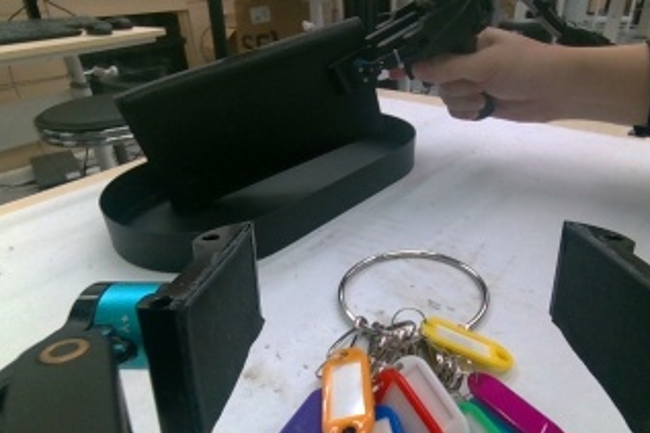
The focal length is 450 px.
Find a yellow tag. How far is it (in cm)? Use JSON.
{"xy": [443, 333], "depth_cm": 21.9}
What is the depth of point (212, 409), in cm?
7.9
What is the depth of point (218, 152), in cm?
35.2
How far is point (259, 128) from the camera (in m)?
0.36
